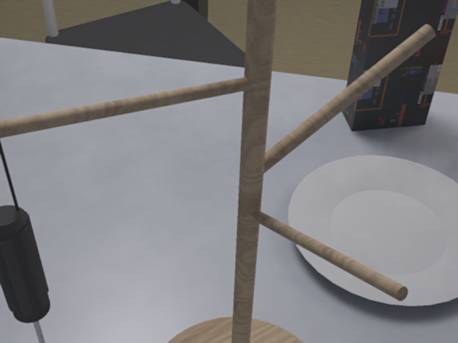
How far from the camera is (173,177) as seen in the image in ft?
2.345

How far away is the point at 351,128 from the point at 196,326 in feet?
1.111

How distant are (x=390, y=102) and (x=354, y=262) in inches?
19.82

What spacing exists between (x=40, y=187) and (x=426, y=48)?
44.9cm

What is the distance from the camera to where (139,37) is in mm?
1772

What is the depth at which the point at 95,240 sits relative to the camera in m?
0.644

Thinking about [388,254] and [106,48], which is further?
[106,48]

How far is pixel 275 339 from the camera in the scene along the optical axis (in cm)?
54.9

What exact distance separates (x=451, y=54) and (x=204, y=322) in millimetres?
2328

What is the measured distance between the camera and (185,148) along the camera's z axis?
752 mm

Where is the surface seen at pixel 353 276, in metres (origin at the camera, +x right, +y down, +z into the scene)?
(0.115, 0.098, 0.603)

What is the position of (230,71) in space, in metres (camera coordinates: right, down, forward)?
(0.002, -0.135, 0.873)

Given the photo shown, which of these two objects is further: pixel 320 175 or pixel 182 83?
pixel 182 83

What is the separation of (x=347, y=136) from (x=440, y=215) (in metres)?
0.156

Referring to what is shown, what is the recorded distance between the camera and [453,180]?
2.294ft

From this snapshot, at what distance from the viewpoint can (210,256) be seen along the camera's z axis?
63.3cm

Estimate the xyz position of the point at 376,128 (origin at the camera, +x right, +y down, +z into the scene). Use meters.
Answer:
(0.179, -0.052, 0.785)

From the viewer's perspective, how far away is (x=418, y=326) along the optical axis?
1.895ft

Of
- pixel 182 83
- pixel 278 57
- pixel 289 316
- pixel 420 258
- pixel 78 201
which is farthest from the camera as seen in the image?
pixel 278 57

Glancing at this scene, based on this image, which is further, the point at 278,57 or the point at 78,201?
the point at 278,57

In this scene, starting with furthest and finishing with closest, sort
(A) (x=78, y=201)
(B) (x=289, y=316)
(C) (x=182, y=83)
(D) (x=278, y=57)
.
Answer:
1. (D) (x=278, y=57)
2. (C) (x=182, y=83)
3. (A) (x=78, y=201)
4. (B) (x=289, y=316)

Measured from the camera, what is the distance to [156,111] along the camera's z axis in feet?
2.633

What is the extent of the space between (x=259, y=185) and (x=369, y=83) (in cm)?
8.2
